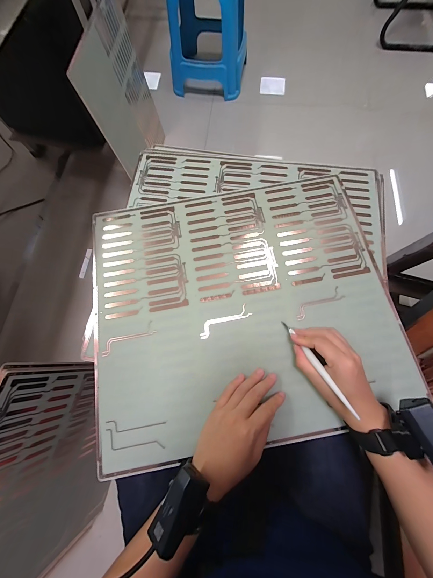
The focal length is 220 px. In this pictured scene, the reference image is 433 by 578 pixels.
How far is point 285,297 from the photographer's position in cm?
36.6

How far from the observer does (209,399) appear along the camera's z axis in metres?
0.325

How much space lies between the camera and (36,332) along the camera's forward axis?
81.3 centimetres

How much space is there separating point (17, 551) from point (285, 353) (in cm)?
59.4

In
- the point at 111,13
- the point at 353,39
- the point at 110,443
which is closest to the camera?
the point at 110,443

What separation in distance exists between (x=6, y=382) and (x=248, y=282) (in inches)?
15.76

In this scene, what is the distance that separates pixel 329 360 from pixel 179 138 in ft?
3.955

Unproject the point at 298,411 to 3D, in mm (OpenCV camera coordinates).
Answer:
(121, 181, 317)

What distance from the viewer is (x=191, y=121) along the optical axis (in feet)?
3.697

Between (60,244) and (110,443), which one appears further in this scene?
(60,244)

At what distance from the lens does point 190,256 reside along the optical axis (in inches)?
15.53

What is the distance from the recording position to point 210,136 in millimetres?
1124

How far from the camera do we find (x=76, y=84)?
0.545m

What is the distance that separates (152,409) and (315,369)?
24.3cm

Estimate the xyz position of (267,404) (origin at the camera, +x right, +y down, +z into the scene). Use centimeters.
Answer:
(6.8, 15.6, 29.0)

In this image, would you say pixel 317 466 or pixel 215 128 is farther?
pixel 215 128

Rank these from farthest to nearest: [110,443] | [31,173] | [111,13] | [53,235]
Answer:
[31,173] > [53,235] > [111,13] > [110,443]

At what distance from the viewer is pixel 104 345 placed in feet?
1.143

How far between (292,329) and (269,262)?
121mm

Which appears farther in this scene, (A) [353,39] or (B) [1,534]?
(A) [353,39]

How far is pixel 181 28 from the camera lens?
1.164 m

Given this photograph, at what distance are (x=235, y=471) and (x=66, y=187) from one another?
1.152m

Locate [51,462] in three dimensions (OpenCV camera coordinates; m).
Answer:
(-0.328, 0.346, 0.429)
